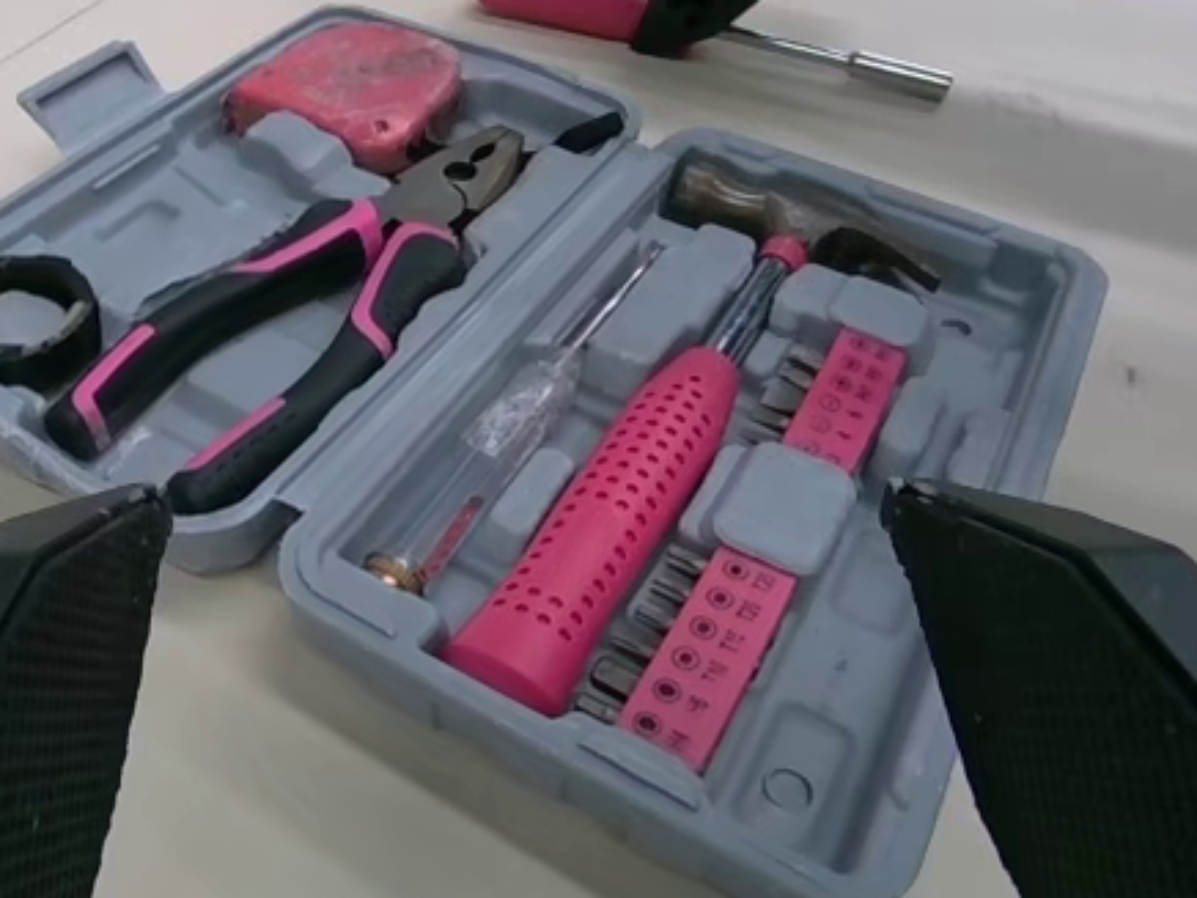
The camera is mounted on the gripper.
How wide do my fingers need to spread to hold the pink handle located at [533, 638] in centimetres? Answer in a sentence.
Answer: To fit around the pink handle located at [533, 638], the fingers should spread 2.0 centimeters.
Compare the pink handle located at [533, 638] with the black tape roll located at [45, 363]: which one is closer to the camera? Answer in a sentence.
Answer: Weighing the pink handle located at [533, 638] against the black tape roll located at [45, 363] for camera distance, the nearer is the pink handle.
